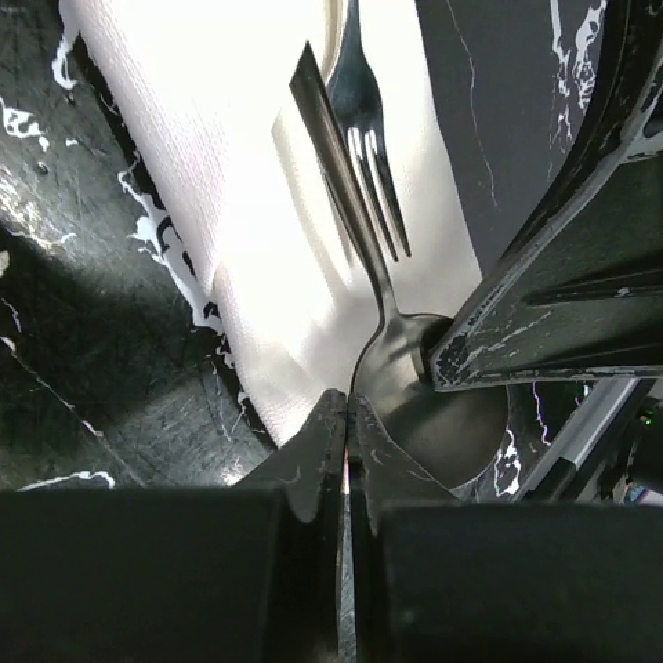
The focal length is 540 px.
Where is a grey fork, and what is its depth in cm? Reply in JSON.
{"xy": [352, 90], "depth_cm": 15.3}
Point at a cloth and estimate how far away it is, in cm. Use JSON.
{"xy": [196, 72], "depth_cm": 11.7}
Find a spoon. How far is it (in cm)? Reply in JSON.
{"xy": [452, 431], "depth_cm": 16.9}
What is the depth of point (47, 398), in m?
0.130
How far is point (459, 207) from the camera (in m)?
0.191
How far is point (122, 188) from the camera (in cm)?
12.8
